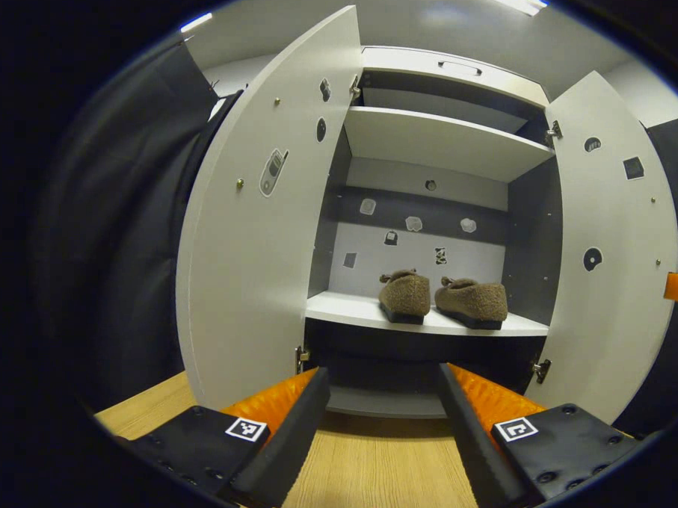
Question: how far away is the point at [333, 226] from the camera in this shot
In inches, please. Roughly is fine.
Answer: Depth: 24 inches.

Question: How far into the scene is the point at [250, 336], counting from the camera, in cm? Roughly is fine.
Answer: The camera is 22 centimeters from the point at [250, 336].

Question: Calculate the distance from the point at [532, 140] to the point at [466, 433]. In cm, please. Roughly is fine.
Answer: The distance is about 72 centimeters.

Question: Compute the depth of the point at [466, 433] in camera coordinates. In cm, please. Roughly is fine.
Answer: Close to 6 centimeters.

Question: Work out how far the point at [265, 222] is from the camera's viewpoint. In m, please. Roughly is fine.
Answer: About 0.23 meters.

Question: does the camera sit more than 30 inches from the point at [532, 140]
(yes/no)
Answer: No

